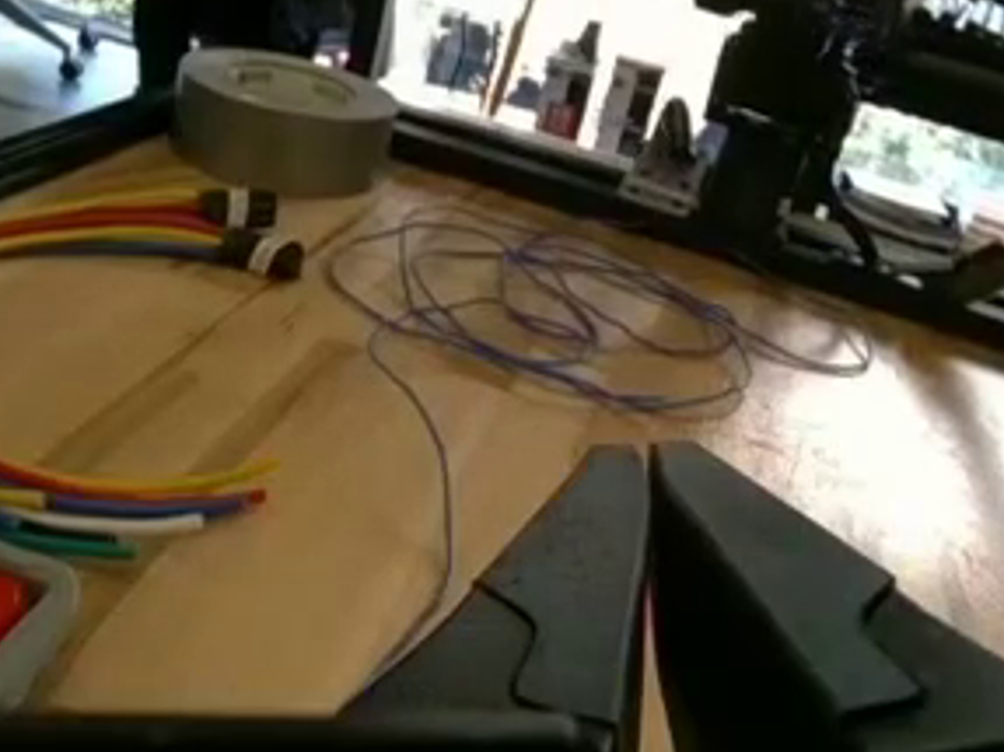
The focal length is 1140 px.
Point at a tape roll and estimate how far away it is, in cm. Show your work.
Location: (281, 120)
Edge pixels: (177, 104), (386, 145)
Size in the image = √((386 - 177)² + (145 - 104)²) = 213 px
Physical size ≈ 12.6 cm
Depth = focal length × physical size / size in the image = 1140 × 12.6 / 213 = 67.4 cm
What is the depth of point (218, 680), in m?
0.315
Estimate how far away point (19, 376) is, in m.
0.427
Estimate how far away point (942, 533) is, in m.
0.494
